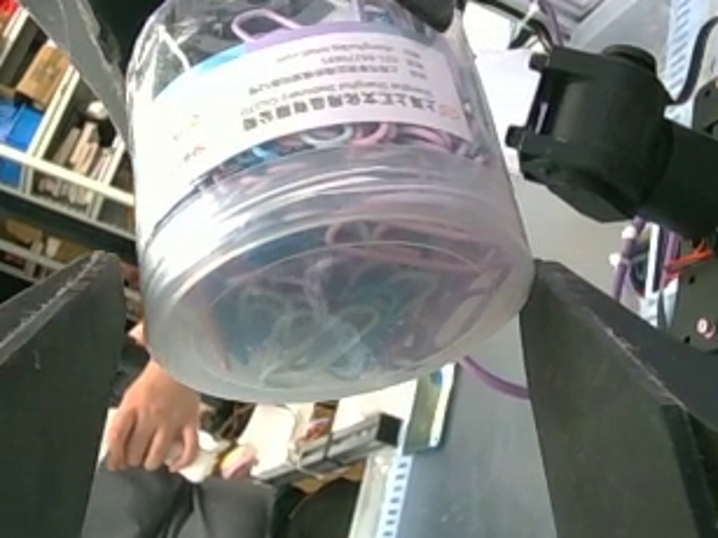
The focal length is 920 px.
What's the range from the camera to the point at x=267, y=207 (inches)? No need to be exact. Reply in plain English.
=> The point at x=267, y=207 lies at roughly 5 inches from the camera.
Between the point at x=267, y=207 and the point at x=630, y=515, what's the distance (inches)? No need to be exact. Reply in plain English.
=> Taking depth into account, the point at x=267, y=207 and the point at x=630, y=515 are 2 inches apart.
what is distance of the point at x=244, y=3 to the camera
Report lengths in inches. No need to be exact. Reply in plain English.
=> In this image, the depth of the point at x=244, y=3 is roughly 6 inches.
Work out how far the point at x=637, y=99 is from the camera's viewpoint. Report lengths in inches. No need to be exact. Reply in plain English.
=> The distance from the camera to the point at x=637, y=99 comes out to 20 inches.
